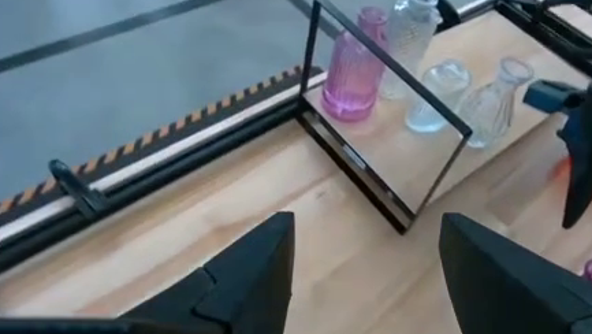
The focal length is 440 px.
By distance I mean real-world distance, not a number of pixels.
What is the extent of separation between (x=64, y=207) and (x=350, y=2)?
2052 millimetres

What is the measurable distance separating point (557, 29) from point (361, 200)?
0.539 meters

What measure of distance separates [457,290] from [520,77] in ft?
1.372

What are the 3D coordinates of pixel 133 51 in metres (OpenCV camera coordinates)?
(-0.646, -0.463, 1.812)

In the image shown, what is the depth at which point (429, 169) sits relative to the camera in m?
0.491

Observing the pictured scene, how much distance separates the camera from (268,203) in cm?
49.3

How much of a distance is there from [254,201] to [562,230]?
37.3 cm

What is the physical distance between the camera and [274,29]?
2.010 metres

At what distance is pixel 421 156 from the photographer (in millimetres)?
501

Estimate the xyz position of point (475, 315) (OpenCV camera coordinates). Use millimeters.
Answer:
(35, 29, 85)

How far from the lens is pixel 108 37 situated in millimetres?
1841

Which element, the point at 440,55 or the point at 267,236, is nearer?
the point at 267,236

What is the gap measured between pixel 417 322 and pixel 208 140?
299 millimetres

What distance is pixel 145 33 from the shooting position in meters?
1.881

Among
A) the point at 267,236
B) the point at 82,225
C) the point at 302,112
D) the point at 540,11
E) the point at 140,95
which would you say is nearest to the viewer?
the point at 267,236

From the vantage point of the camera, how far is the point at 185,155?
0.503m

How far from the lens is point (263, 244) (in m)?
0.086

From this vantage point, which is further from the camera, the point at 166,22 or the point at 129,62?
the point at 166,22

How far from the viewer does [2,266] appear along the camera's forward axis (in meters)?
0.417

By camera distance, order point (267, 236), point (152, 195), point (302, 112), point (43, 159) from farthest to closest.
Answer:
point (43, 159) > point (302, 112) > point (152, 195) > point (267, 236)

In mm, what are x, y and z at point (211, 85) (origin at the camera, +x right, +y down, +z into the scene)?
(-326, -318, 1751)

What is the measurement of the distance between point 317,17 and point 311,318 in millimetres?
294

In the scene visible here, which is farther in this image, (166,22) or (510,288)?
(166,22)
